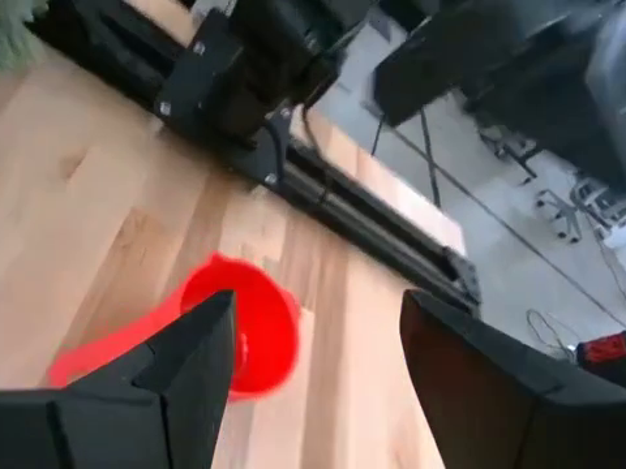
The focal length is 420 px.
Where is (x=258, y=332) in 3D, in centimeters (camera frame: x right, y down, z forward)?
(-3.6, 6.5, 27.7)

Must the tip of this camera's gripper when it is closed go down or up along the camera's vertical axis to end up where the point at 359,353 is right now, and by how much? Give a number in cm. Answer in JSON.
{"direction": "down", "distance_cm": 8.7}

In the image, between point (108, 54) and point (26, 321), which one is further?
point (108, 54)

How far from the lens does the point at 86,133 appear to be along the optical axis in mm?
296

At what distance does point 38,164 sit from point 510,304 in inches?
125.68

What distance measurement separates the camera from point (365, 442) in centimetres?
33.6

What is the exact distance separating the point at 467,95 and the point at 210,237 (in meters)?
0.211

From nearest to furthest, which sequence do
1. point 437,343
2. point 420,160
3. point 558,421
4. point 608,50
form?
point 558,421 < point 437,343 < point 608,50 < point 420,160

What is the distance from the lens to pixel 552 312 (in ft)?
11.244

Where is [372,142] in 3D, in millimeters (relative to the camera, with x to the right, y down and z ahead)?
(389, -616, 2887)

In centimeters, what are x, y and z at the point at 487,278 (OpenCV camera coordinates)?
(117.3, 29.7, 297.5)

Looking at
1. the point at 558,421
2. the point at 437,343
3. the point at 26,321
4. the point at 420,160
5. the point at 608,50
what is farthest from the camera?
the point at 420,160

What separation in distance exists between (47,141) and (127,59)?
103 mm

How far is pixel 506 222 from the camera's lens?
3.763 metres

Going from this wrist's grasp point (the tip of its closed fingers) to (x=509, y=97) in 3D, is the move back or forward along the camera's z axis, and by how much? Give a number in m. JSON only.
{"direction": "forward", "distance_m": 0.080}

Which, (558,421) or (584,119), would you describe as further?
(584,119)

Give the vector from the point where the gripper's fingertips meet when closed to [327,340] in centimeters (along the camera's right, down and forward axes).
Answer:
(1.0, 7.1, 25.2)

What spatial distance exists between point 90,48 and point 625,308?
18.732 feet

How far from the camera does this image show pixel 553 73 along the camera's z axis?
17.9 cm

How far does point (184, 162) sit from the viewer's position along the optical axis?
13.71 inches

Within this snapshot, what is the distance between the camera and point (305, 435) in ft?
0.984

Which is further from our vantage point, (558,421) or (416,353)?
(416,353)

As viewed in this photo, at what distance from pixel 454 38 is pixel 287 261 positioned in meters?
0.263

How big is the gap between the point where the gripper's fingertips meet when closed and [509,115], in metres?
0.139

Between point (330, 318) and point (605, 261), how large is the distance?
19.198 ft

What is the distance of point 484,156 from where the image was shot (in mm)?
4338

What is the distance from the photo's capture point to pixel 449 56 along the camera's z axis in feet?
0.454
